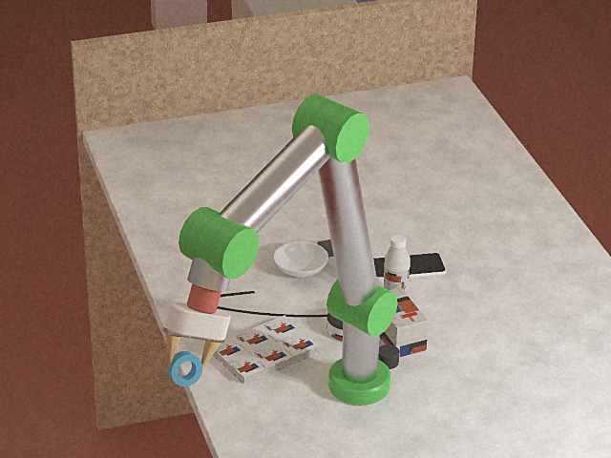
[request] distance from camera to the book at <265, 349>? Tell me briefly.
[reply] 11.4 feet from the camera.
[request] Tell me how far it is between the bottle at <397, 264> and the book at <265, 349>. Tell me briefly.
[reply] Just about 1.0 feet.
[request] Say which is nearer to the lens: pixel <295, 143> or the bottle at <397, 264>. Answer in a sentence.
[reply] Pixel <295, 143> sits closer.
